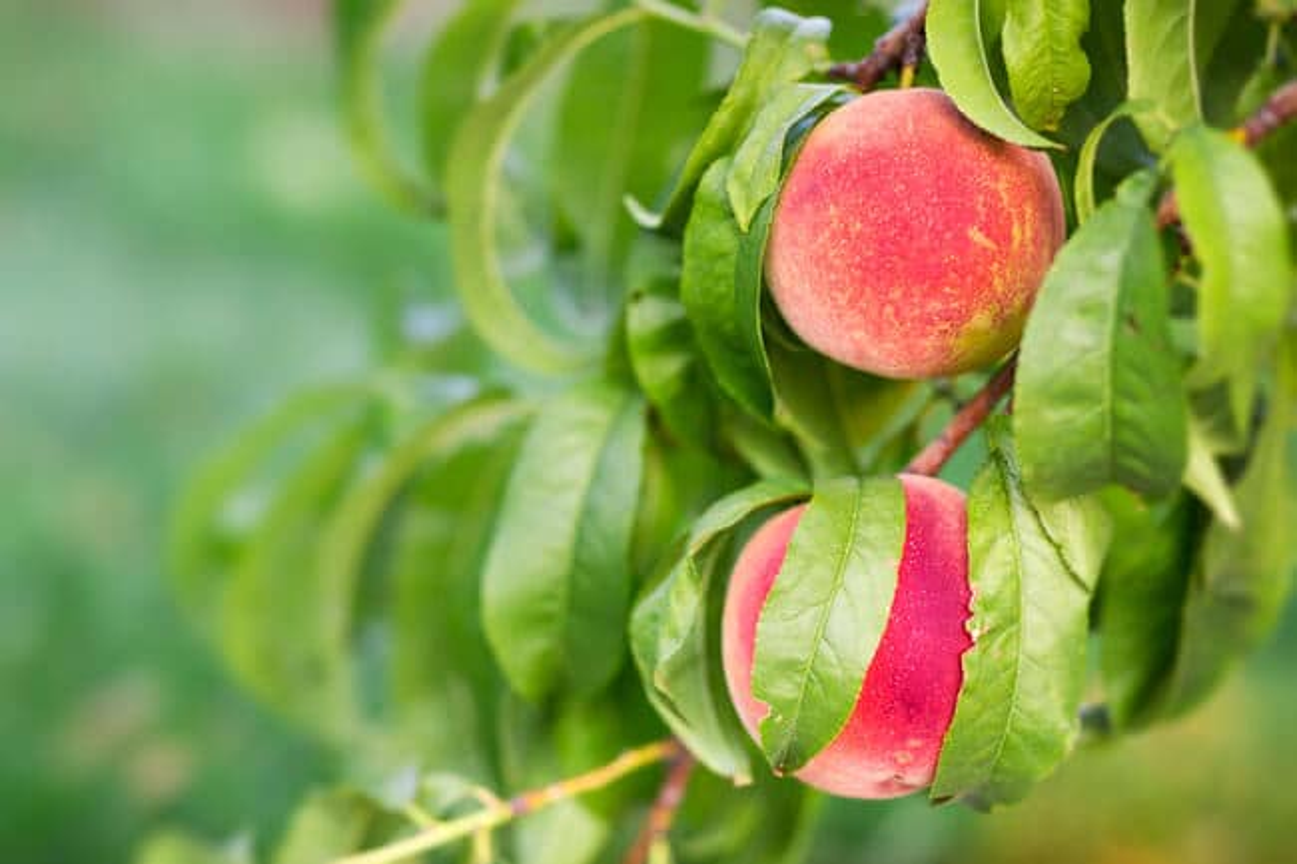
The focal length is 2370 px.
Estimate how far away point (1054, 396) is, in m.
0.467
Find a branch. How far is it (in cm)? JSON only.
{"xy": [964, 422], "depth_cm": 54.0}
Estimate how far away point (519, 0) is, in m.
0.666
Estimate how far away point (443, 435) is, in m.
0.690
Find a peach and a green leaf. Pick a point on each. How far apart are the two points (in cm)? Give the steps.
Peach: at (896, 663), depth ≈ 50.8 cm
Green leaf: at (1020, 633), depth ≈ 49.8 cm
Difference across the image ≈ 2.6 cm
Depth difference = 50.8 − 49.8 = 1.0 cm
Straight-line distance = √(difference across the image² + depth difference²) = √(2.6² + 1.0²) = 2.8 cm
